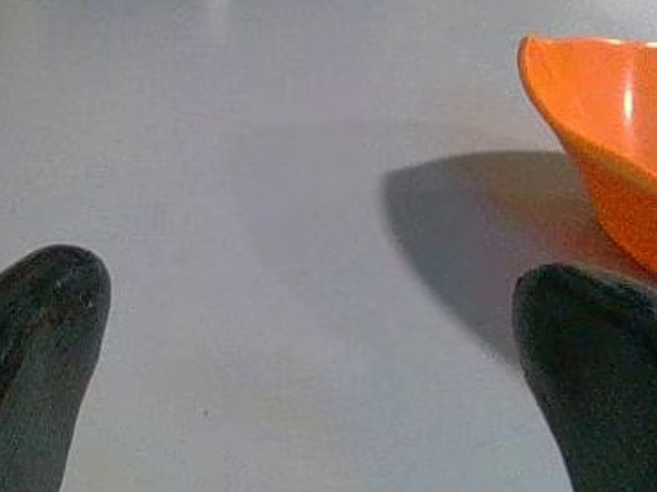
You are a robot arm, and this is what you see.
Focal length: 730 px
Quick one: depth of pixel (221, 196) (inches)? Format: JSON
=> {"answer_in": 12.2}
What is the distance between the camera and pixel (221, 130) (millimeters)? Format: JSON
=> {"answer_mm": 363}
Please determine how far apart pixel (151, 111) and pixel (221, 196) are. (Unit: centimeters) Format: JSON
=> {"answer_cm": 9.5}
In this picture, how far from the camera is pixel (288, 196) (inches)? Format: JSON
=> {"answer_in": 12.5}
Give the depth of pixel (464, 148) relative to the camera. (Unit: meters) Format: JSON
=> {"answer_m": 0.377}
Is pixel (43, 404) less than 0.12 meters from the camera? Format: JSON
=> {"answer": true}
